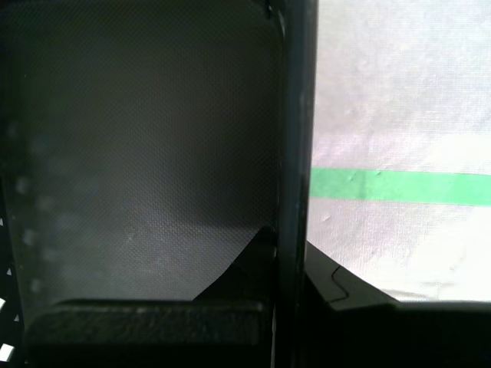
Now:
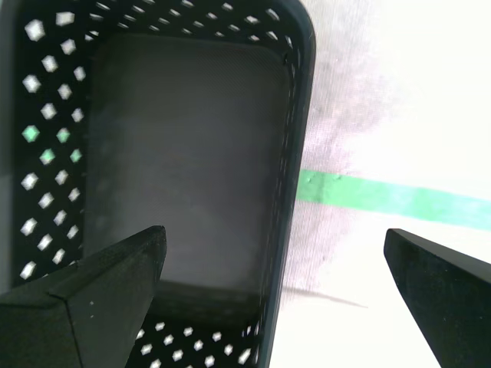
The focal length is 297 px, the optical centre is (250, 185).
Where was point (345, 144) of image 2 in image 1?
[381, 140]
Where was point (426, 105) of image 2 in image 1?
[454, 95]
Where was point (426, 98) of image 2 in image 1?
[453, 88]
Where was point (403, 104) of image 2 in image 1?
[433, 97]
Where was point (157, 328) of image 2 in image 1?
hidden
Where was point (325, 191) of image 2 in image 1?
[367, 187]
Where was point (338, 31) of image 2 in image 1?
[363, 35]
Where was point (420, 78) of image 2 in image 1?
[445, 71]
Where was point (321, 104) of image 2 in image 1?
[355, 105]
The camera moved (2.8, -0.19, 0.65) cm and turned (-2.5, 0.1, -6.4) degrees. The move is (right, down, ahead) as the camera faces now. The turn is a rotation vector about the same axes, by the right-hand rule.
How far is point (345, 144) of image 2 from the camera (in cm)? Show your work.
Same point in image 1: (381, 140)
Lens distortion: small
Without the rotation = (381, 140) rotated by (2.5, -0.1, 6.4) degrees = (386, 142)
Disparity in x = 386 - 345 = 41 px
Pixels from centre = 386 - 250 = 136 px
Depth = (focal length · move right - pixels from centre · move ahead) / disparity = (297 · 2.8 - 136 · 0.65) / 41 = (831.6 - 88.4) / 41 = 743.2 / 41 = 18.1 cm
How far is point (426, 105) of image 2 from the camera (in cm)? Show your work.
Same point in image 1: (454, 95)
Lens distortion: small
Without the rotation = (454, 95) rotated by (2.5, -0.1, 6.4) degrees = (465, 105)
Disparity in x = 465 - 426 = 39 px
Pixels from centre = 465 - 250 = 215 px
Depth = (focal length · move right - pixels from centre · move ahead) / disparity = (297 · 2.8 - 215 · 0.65) / 39 = (831.6 - 139.75) / 39 = 691.85 / 39 = 17.7 cm
